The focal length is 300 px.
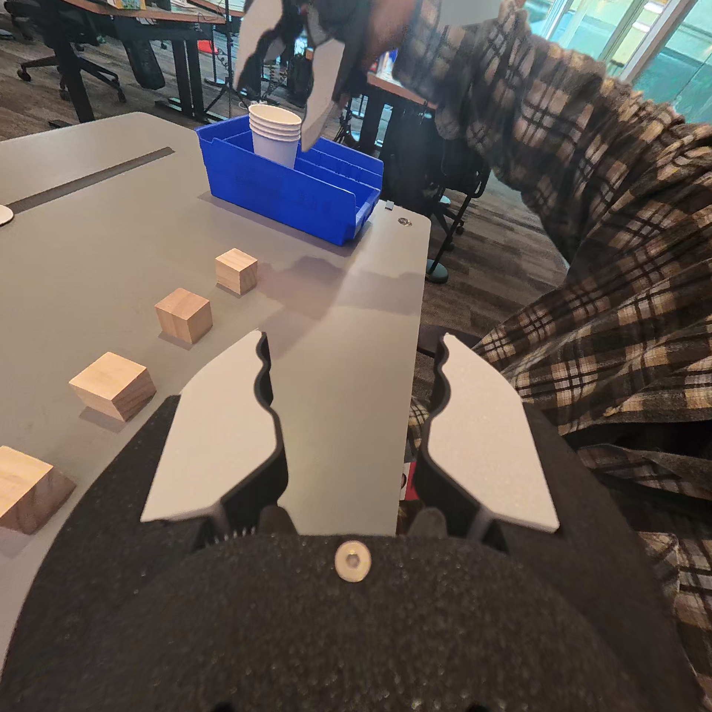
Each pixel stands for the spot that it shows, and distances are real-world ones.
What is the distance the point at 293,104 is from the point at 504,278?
11.823 feet

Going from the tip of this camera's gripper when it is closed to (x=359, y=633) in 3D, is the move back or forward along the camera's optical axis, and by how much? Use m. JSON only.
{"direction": "back", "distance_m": 0.102}

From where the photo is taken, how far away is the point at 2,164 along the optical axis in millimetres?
461

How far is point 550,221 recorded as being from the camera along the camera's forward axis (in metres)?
0.400

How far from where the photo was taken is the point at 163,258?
1.379ft

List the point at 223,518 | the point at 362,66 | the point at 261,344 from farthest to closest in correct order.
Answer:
the point at 362,66, the point at 261,344, the point at 223,518

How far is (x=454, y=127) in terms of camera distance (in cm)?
35.2

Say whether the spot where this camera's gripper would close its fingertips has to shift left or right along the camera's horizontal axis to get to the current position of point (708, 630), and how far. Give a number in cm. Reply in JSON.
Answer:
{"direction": "right", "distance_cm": 24.9}

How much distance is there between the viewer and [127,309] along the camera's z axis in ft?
1.152

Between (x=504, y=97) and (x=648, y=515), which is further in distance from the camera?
(x=504, y=97)

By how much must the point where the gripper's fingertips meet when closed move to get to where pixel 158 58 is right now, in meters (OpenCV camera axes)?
(-2.317, -3.472, 3.356)

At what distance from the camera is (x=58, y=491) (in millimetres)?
219

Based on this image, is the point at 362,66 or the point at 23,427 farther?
the point at 362,66

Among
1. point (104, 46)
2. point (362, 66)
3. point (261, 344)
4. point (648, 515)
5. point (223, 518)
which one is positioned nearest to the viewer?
point (223, 518)

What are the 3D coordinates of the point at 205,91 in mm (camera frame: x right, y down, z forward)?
(-1635, -2872, 3247)

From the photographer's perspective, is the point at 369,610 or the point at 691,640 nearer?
the point at 369,610

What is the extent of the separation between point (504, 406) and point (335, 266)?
18.39 inches

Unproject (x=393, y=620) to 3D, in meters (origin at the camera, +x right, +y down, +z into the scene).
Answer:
(0.005, 0.038, 0.043)

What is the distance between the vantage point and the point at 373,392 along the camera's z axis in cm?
36.4

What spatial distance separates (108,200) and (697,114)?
435.0 cm

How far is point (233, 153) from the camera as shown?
48.4cm

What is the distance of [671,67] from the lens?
274.8 cm

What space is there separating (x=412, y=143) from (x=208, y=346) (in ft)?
6.798

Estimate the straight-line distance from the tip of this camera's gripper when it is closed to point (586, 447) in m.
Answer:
0.309

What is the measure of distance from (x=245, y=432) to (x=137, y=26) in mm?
2821

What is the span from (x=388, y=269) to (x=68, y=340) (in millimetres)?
456

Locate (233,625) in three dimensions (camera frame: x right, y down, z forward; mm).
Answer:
(-17, 38, 42)
